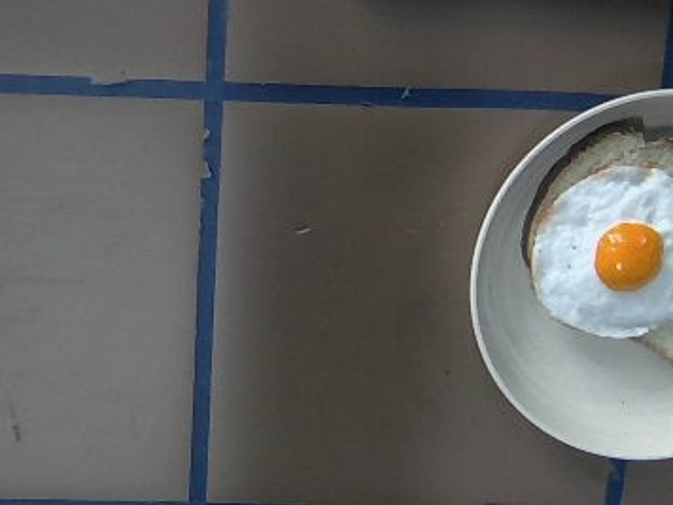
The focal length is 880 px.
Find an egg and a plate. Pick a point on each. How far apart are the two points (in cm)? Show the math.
Egg: pixel (622, 258), depth ≈ 44.7 cm
Plate: pixel (605, 396), depth ≈ 49.3 cm
Offset in the image plane ≈ 7.9 cm
Depth offset = 49.3 - 44.7 = 4.6 cm
Straight-line distance = sqrt(offset in the image plane^2 + depth offset^2) = sqrt(7.9^2 + 4.6^2) = 9.1 cm
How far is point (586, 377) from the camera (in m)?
0.492
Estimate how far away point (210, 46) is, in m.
0.456
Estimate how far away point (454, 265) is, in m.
0.482
